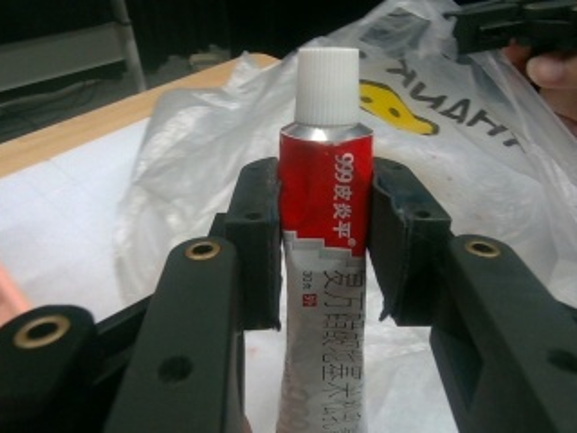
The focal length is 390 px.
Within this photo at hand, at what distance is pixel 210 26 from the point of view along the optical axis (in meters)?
1.748

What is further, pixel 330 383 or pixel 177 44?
pixel 177 44

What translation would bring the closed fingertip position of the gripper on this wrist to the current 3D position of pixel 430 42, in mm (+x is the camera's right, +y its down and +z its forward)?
(79, -103, 131)

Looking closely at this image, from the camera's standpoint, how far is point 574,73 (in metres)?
0.204

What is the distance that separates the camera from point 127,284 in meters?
0.289

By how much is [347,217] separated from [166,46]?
196.2cm

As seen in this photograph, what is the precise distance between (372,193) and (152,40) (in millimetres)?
1918

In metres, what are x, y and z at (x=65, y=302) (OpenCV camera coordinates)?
(-0.155, 0.060, 0.277)

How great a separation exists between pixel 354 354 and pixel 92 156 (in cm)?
38.2

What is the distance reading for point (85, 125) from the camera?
48.3 centimetres

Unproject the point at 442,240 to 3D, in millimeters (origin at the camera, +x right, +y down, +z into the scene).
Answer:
(30, 5, 76)

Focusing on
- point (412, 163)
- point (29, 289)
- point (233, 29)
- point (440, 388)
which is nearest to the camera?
point (440, 388)

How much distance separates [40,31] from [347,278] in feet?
5.958

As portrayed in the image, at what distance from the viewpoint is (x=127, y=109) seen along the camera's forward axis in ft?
1.700

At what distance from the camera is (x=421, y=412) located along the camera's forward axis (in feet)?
0.742

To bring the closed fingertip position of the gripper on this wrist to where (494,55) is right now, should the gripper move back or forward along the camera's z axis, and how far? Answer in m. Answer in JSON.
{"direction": "forward", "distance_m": 0.120}

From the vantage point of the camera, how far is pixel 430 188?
0.380 m

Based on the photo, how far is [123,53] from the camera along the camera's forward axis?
1.701 m

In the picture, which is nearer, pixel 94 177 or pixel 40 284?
pixel 40 284

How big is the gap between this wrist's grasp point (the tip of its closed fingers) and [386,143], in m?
0.352

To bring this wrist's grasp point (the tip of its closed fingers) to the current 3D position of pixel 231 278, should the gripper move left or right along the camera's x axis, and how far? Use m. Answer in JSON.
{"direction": "left", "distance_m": 0.018}

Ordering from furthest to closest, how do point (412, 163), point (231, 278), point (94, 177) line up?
point (412, 163) > point (94, 177) > point (231, 278)

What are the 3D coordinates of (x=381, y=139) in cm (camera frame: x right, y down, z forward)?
(10.6, -8.7, 44.1)

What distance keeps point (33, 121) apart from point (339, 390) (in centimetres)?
201.5

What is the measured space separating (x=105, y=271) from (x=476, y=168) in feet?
1.204

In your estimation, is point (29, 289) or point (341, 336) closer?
point (341, 336)

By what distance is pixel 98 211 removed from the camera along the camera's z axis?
1.128 feet
